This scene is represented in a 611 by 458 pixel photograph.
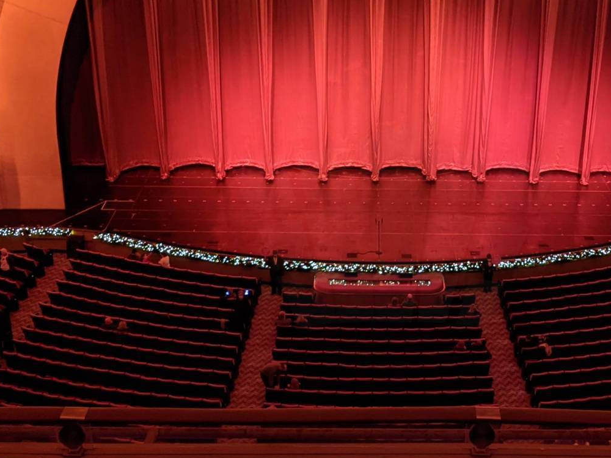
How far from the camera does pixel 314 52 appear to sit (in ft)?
64.0

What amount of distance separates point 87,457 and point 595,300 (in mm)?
10680

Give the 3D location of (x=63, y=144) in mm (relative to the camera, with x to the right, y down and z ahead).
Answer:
(-4783, -1697, 18124)

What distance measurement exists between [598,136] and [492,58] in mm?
3032

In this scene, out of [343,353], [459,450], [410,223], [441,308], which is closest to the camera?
[459,450]

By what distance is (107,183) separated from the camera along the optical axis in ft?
65.2

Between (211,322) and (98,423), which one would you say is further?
(211,322)

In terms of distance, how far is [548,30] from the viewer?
18.7 metres

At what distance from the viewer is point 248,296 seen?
42.5ft

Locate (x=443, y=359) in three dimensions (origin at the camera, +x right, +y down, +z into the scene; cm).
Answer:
(177, 167, 1104)

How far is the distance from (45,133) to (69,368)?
8.57 metres

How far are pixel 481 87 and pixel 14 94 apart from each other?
9.68m

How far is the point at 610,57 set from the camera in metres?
18.9

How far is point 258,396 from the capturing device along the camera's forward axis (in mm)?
10730

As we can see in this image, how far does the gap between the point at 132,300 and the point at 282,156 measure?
7.76 m

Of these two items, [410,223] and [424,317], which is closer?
[424,317]

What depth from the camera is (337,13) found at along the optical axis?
1919 cm

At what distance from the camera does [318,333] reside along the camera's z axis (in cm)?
1203

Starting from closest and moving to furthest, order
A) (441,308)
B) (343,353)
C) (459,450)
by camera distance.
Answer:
(459,450) → (343,353) → (441,308)

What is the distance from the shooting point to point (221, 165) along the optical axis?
19894mm

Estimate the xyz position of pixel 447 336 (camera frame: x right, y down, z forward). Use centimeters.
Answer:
(195, 146, 1183)

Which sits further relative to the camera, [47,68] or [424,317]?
[47,68]

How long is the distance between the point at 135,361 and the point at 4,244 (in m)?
5.69
